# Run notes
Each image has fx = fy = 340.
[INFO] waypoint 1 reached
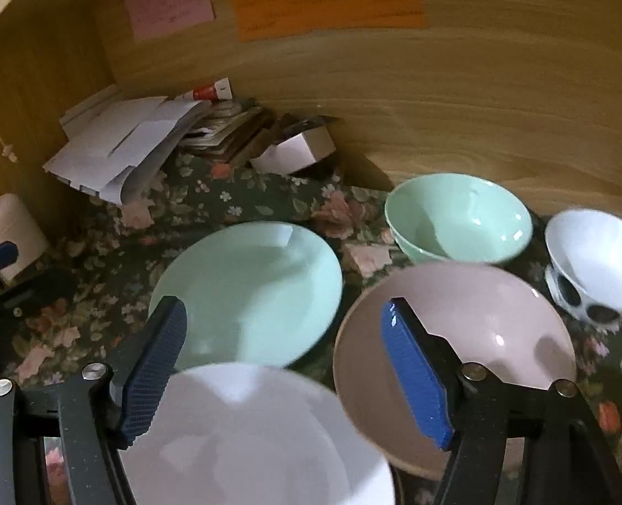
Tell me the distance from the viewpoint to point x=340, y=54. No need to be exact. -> 0.31m.
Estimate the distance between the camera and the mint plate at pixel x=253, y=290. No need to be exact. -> 0.32m.
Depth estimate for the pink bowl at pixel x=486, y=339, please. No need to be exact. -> 0.23m.
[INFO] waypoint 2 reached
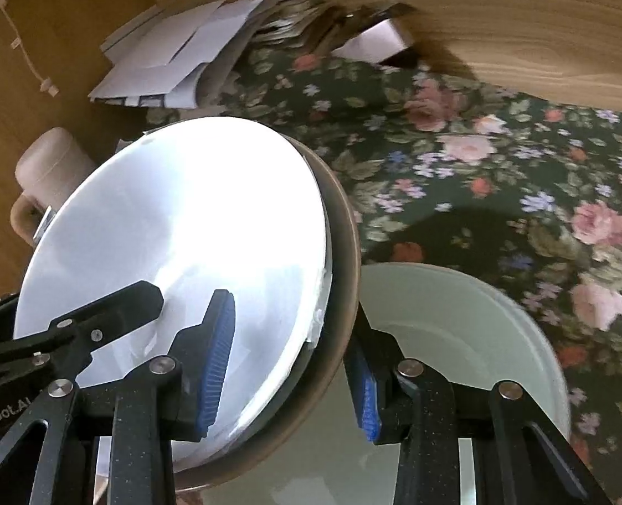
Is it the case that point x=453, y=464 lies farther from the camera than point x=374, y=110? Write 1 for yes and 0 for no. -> 0
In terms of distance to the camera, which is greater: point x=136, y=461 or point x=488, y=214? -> Point x=488, y=214.
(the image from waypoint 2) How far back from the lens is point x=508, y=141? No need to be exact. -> 0.28m.
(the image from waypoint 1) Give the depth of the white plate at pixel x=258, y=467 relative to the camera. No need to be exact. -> 0.20m.
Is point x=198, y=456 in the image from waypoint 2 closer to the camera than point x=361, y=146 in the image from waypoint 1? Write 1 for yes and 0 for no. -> 1
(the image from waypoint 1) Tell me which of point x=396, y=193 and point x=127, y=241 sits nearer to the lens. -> Point x=396, y=193.
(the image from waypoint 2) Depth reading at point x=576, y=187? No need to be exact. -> 0.22m.
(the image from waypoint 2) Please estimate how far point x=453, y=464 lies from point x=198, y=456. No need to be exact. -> 0.06m.
